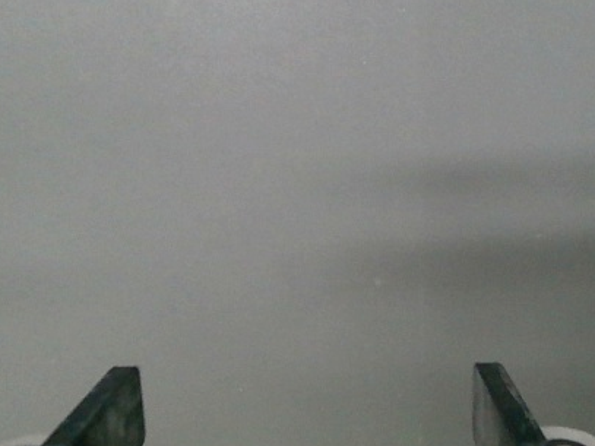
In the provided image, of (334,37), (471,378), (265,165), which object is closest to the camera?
(334,37)

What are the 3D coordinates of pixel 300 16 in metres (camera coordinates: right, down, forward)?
(0.003, -0.175, 0.472)

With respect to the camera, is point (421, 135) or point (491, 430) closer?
point (491, 430)

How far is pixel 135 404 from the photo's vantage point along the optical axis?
6.09 inches

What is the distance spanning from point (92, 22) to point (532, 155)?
40.2 centimetres

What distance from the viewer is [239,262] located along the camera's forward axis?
548 mm

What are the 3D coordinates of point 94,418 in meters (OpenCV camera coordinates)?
(-0.044, 0.043, 0.130)

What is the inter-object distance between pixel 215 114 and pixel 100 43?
0.380ft

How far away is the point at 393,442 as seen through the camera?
595 mm

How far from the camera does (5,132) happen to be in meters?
0.531

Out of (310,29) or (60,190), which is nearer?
(310,29)

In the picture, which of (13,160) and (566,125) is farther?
(13,160)

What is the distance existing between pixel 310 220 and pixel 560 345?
27.5 centimetres

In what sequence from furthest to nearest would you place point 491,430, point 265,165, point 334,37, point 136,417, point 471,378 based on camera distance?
1. point 471,378
2. point 265,165
3. point 334,37
4. point 136,417
5. point 491,430

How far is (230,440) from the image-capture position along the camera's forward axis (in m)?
0.613

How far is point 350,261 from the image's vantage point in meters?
0.537

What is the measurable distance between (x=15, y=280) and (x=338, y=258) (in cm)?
31.6

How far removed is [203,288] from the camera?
1.840 ft

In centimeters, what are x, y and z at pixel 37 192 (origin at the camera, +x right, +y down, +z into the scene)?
(-24.1, -2.9, 54.6)

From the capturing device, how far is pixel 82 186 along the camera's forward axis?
540 mm

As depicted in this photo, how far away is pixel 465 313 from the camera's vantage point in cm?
54.2

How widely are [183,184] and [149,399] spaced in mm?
234

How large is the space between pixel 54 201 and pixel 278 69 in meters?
0.245
